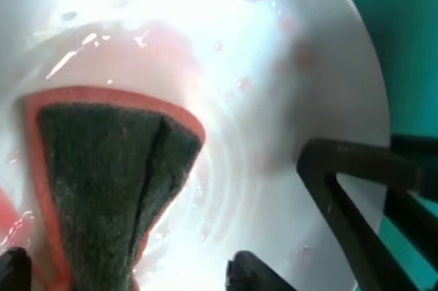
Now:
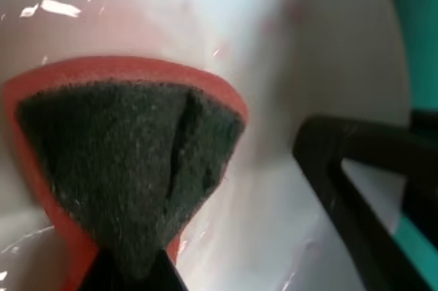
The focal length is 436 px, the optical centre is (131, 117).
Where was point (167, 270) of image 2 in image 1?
on the gripper
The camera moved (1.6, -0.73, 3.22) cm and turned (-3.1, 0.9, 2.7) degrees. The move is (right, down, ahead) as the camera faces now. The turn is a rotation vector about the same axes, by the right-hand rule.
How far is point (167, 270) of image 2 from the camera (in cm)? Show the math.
Match in image 1: it moves with the camera, so can't triangulate
Depth by eye ~ 8.1 cm
